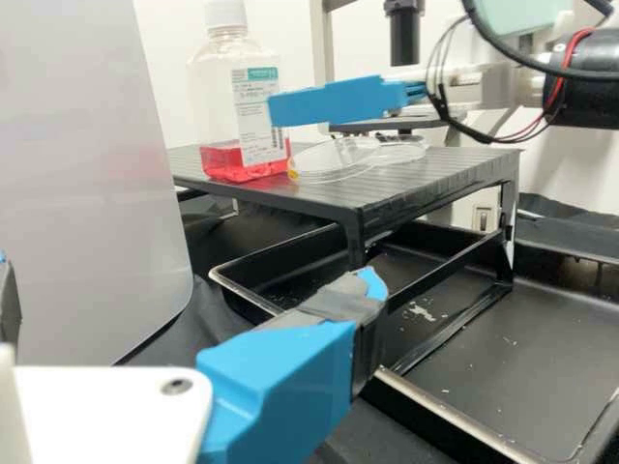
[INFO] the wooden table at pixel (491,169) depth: Not in the image
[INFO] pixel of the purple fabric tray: Not in view
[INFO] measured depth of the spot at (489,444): 240 mm
